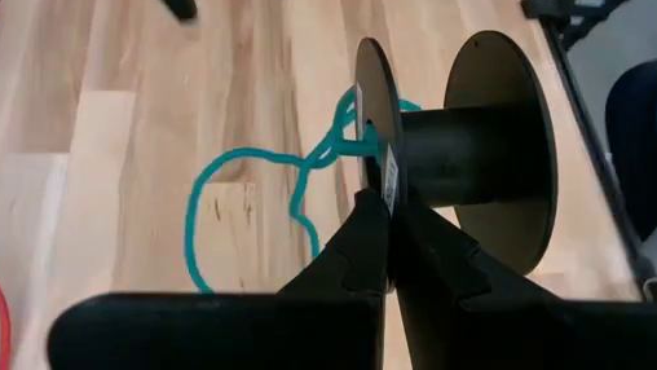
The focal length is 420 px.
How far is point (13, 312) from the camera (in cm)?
25.2
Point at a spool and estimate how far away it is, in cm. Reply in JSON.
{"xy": [467, 152], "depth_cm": 11.0}
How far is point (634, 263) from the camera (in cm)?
36.2
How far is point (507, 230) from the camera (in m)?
0.109
